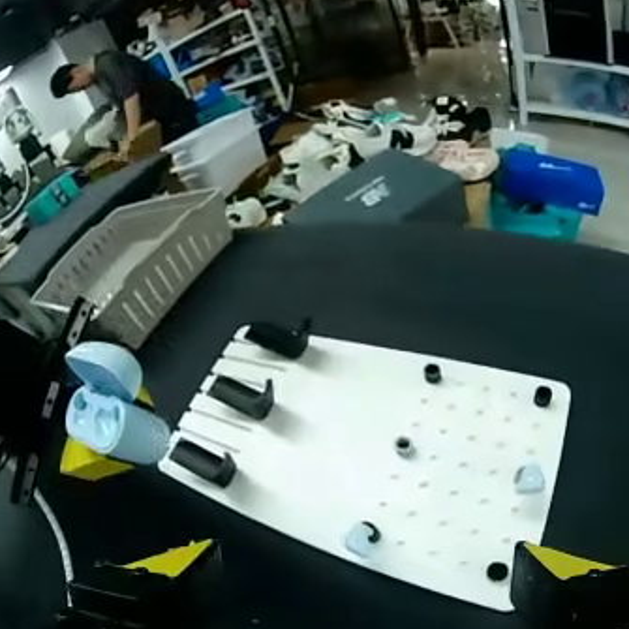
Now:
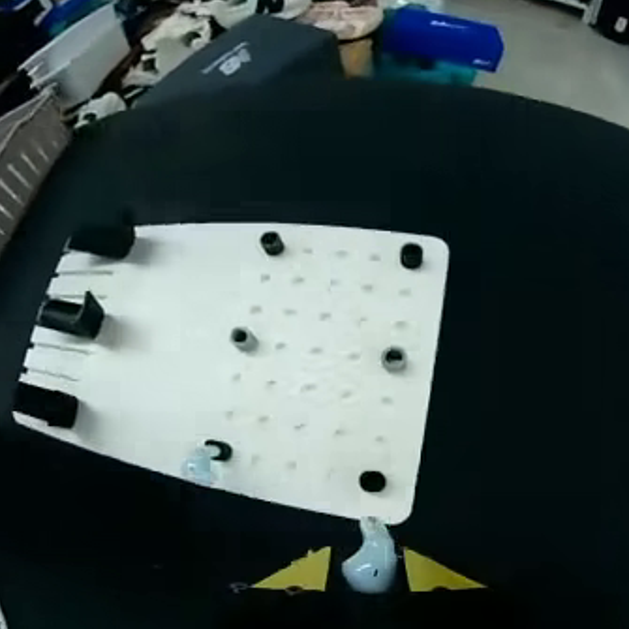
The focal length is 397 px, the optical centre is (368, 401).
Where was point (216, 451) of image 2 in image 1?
[370, 533]
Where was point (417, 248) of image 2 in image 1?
[548, 391]
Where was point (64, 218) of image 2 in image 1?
[230, 309]
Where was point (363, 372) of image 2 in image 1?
[498, 485]
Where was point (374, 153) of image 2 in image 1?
[513, 305]
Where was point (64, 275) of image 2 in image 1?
[231, 359]
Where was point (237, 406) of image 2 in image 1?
[391, 500]
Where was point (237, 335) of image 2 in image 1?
[399, 443]
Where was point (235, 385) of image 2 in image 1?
[391, 483]
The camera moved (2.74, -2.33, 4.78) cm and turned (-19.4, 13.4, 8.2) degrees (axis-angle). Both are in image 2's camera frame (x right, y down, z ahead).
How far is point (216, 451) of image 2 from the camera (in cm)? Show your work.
In image 1: (370, 533)
Lens distortion: too large to triangulate
Estimated depth ~ 18.3 cm
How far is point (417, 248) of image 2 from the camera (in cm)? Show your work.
In image 1: (548, 391)
Lens distortion: too large to triangulate
Estimated depth ~ 19.8 cm
